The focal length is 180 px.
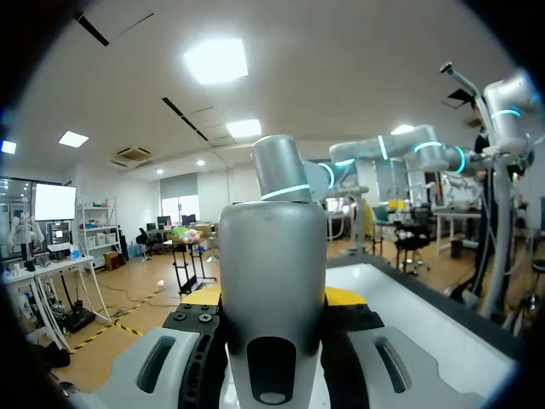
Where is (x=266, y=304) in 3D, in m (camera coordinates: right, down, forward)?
(-0.004, 0.039, 0.067)

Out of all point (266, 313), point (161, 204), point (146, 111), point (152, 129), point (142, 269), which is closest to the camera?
point (266, 313)

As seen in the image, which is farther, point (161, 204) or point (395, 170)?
point (161, 204)

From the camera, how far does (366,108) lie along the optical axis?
8.282ft

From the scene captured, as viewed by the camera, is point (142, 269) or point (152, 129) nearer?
point (152, 129)

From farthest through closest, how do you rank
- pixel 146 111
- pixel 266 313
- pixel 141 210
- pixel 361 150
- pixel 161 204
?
pixel 161 204 → pixel 141 210 → pixel 146 111 → pixel 361 150 → pixel 266 313

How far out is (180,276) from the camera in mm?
2657

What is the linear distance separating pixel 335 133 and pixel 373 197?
2156 mm

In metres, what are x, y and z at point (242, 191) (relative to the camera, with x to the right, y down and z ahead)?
(-0.954, -0.538, 4.904)

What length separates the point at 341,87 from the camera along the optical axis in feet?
6.570

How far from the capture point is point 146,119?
77.72 inches

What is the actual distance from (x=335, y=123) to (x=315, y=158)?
6.227 feet

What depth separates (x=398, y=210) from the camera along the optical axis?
12.719 ft

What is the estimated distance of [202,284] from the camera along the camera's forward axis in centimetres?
239.4

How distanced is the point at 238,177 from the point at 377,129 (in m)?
3.821

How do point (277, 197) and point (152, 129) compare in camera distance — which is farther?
point (152, 129)

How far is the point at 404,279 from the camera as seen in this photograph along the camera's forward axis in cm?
45.6

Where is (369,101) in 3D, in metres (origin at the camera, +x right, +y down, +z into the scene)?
(1.525, -1.802, 2.301)

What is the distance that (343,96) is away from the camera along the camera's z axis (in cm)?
223.9

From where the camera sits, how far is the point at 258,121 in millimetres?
2977

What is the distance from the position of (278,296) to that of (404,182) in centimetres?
552.9

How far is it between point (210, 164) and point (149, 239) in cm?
284.6

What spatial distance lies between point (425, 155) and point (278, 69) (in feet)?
6.348
